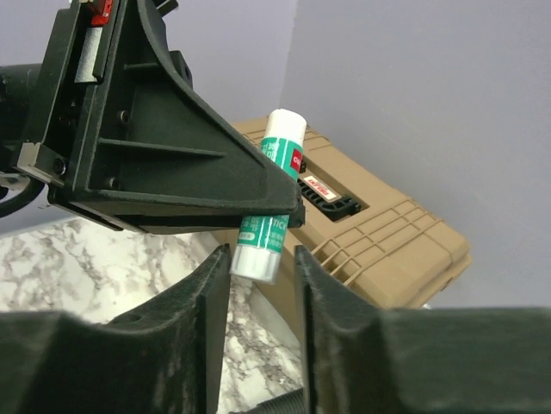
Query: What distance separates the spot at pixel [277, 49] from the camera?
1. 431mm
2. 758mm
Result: 2
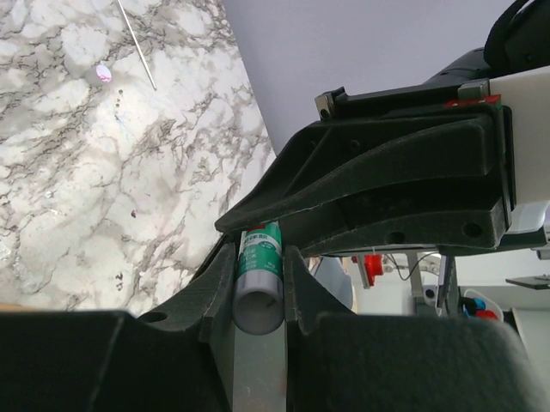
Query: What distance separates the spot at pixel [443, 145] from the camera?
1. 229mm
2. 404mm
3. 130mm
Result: 3
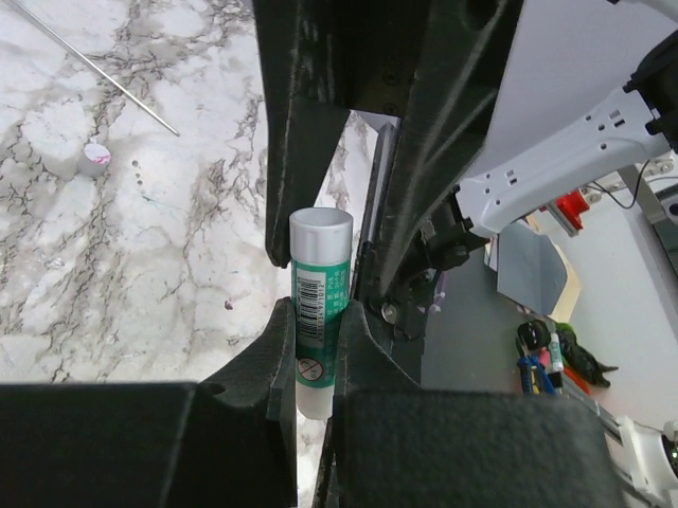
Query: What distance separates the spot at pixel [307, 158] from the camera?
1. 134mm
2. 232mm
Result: 1
